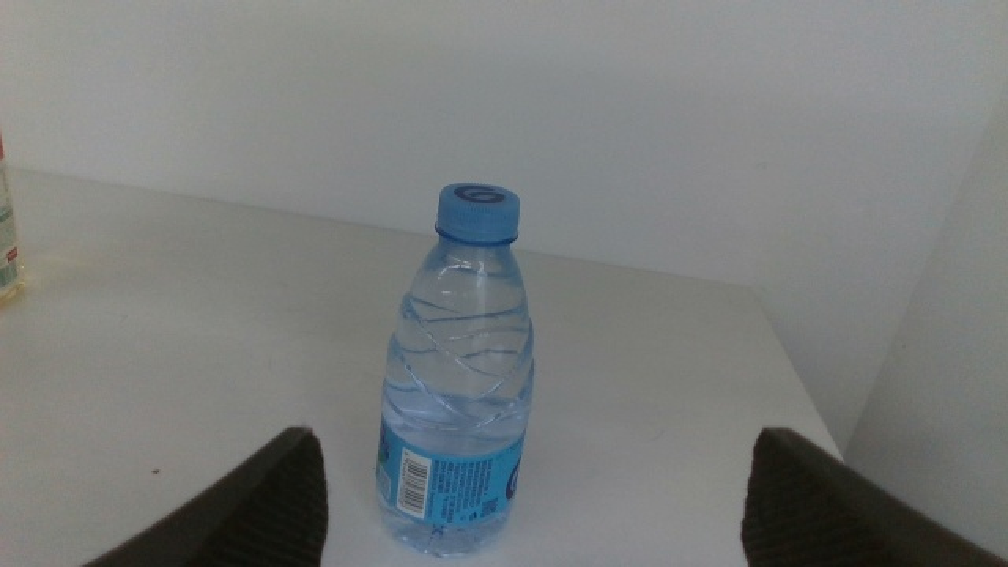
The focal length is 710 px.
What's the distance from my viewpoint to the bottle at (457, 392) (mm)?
279 millimeters.
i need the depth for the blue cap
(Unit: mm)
268 millimeters.
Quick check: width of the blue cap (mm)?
32 millimeters.
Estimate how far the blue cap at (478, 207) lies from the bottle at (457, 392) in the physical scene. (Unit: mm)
73 millimeters.
